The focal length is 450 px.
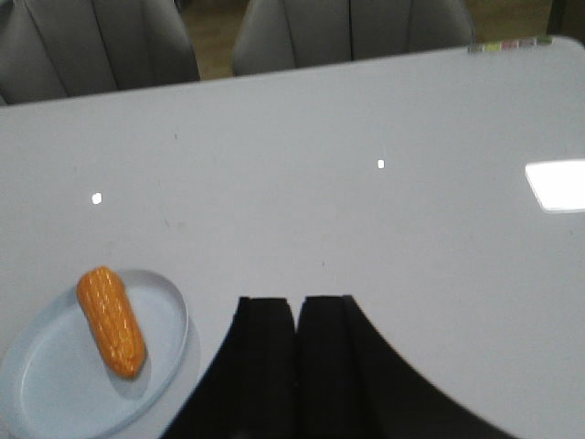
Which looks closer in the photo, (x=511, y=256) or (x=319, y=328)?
(x=319, y=328)

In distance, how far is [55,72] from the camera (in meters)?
1.13

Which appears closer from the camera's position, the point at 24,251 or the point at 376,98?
the point at 24,251

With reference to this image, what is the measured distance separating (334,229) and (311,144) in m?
0.19

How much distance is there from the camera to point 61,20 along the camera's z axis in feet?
3.59

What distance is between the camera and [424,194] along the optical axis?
548 millimetres

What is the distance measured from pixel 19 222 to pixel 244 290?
0.37 metres

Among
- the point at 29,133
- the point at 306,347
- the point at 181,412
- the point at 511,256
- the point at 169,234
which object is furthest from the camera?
the point at 29,133

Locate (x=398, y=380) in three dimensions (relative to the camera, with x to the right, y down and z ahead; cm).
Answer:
(1.7, 2.7, 7.0)

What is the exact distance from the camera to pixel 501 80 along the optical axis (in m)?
0.71

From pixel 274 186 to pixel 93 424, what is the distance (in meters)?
0.34

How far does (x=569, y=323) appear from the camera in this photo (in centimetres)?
39.5

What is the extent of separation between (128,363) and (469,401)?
29.4 cm

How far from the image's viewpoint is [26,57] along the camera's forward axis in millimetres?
1082

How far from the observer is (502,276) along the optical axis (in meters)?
0.44

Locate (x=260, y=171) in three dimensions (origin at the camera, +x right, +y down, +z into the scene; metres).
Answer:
(-0.041, -0.053, 0.638)

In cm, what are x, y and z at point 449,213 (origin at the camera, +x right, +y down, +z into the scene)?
(18.3, 0.5, 51.7)

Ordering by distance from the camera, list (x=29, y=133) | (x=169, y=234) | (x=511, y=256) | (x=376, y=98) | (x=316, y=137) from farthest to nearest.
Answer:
(x=29, y=133) > (x=376, y=98) > (x=316, y=137) > (x=169, y=234) > (x=511, y=256)

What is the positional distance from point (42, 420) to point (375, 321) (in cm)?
31.5

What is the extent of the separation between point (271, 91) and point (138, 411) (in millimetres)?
579

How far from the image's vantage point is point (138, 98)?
2.869 feet

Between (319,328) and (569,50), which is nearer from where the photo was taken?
(319,328)

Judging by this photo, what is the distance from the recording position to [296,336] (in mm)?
91
